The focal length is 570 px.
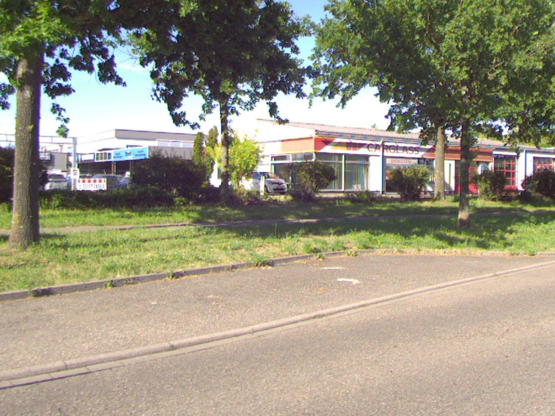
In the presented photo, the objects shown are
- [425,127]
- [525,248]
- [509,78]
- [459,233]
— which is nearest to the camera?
[525,248]

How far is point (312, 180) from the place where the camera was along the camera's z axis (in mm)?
25080

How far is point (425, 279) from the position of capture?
9.29 meters

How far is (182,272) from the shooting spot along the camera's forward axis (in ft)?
29.6

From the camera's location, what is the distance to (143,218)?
1725 cm

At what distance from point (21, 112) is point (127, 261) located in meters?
3.30

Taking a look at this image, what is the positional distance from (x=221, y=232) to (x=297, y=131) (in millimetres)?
25850

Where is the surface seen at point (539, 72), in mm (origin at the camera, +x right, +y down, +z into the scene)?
(7486, -3729, 16205)

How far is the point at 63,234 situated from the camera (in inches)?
487

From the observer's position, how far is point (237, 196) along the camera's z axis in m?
23.3

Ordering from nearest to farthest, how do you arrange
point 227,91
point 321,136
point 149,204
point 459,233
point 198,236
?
point 227,91 < point 198,236 < point 459,233 < point 149,204 < point 321,136

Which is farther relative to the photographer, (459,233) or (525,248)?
(459,233)

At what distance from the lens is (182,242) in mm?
11486

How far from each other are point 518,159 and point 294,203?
35.4 metres

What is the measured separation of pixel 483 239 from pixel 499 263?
2.30 meters

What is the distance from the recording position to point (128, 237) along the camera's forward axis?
39.5 ft

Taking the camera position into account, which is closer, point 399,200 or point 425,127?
point 399,200

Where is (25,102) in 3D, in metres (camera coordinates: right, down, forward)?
(-4.46, -1.79, 9.88)

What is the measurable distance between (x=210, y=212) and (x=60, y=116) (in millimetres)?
8364

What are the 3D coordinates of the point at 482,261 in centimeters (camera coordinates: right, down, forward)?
(403, 100, 1132)

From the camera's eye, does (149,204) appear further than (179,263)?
Yes

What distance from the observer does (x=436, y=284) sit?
8.92 meters

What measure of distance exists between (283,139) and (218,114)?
734 inches
